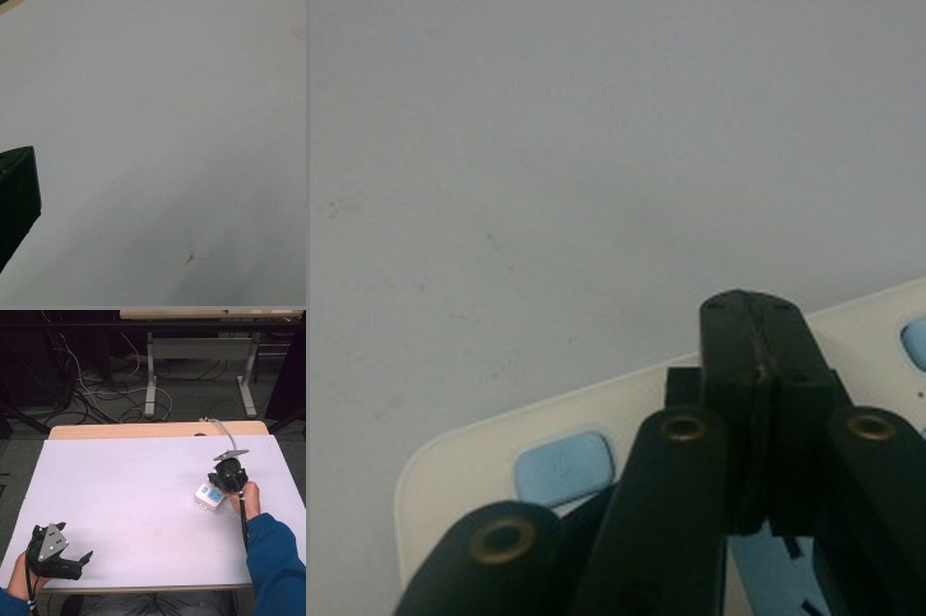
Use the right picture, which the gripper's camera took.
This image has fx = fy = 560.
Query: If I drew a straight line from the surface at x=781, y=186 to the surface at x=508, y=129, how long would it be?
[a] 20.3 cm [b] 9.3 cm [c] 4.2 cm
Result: b
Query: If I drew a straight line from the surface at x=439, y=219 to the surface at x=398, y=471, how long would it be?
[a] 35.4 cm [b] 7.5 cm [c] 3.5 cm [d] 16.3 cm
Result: b
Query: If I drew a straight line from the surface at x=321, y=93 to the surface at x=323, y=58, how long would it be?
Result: 1.9 cm.
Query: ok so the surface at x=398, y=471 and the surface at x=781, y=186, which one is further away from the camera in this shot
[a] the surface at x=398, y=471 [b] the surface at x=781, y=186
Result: b
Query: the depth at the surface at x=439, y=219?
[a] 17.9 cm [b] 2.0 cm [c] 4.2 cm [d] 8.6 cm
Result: a
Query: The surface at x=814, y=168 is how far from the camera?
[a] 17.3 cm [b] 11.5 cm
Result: a
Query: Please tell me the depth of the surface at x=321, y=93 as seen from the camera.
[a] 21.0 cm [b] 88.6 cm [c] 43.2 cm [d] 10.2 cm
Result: a
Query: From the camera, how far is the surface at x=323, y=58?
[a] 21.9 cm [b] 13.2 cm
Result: a
